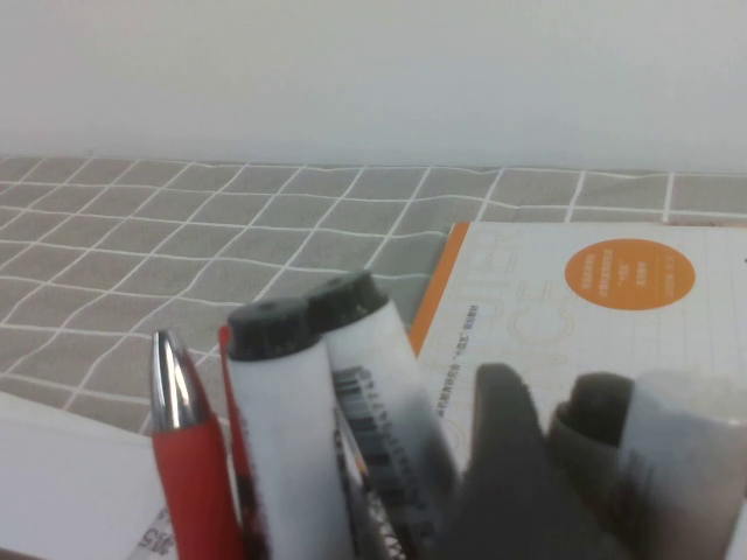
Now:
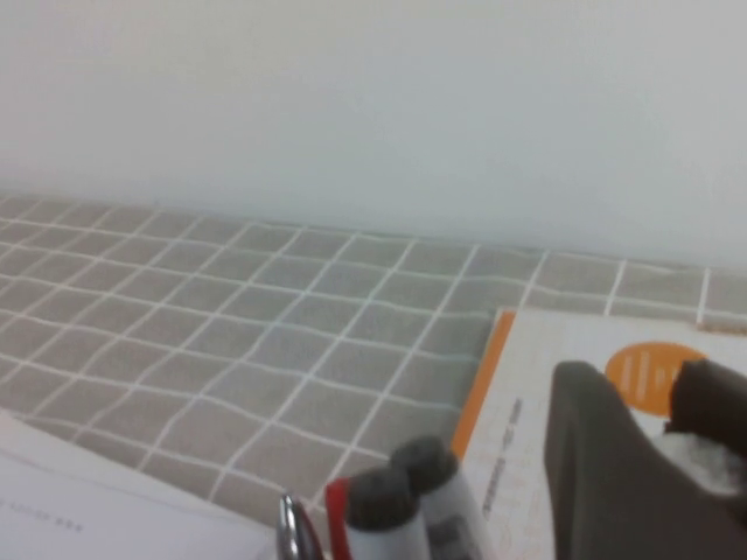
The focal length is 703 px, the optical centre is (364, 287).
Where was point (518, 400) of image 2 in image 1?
[473, 307]
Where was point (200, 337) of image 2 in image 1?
[133, 278]
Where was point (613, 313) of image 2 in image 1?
[574, 220]
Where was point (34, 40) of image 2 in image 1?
out of view
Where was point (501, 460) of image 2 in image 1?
[454, 366]
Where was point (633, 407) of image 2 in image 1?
[594, 303]
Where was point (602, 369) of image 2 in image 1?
[562, 269]
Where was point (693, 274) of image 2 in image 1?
[657, 178]
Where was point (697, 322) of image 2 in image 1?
[662, 221]
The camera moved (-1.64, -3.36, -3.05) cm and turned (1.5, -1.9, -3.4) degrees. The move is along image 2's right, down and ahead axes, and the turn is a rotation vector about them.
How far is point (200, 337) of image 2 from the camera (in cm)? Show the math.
Match in image 1: (133, 278)
Lens distortion: small
With the camera's turn undone = (133, 278) rotated by (-1.5, 1.9, 3.4) degrees = (159, 284)
Shift in y = 284 - 337 = -53 px
Pixels from centre = 284 - 287 = -3 px
Depth = (focal length · move down - pixels from centre · move ahead) / shift = (703 · (-3.36) - (-3) · (-3.05)) / (-53) = (-2362.08 - 9.15) / (-53) = -2371.23 / (-53) = 44.7 cm
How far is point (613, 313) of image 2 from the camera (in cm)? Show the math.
Match in image 1: (574, 220)
Lens distortion: small
With the camera's turn undone = (574, 220) rotated by (-1.5, 1.9, 3.4) degrees = (602, 251)
Shift in y = 251 - 313 = -62 px
Pixels from centre = 251 - 287 = -36 px
Depth = (focal length · move down - pixels from centre · move ahead) / shift = (703 · (-3.36) - (-36) · (-3.05)) / (-62) = (-2362.08 - 109.8) / (-62) = -2471.88 / (-62) = 39.9 cm
